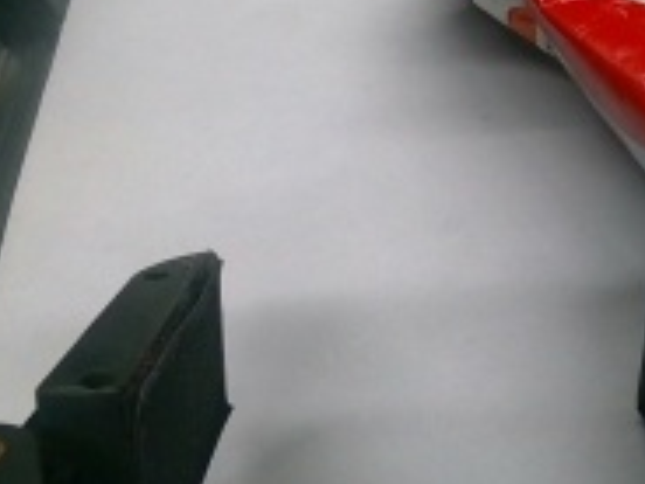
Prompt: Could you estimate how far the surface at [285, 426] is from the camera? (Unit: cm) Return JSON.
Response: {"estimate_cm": 11.9}

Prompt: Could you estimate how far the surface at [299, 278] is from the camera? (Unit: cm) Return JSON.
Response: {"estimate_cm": 13.4}

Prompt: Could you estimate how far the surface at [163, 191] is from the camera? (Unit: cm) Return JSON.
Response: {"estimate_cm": 15.3}

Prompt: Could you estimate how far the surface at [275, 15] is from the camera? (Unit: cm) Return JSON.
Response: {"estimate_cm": 17.5}

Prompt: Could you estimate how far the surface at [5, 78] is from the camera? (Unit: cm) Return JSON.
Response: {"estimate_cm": 127.2}

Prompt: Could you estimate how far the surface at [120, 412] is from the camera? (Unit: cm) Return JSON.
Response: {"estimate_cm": 6.8}

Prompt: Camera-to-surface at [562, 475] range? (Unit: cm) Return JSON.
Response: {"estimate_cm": 10.4}

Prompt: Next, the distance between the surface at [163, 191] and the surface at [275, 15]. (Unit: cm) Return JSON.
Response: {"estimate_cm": 5.1}

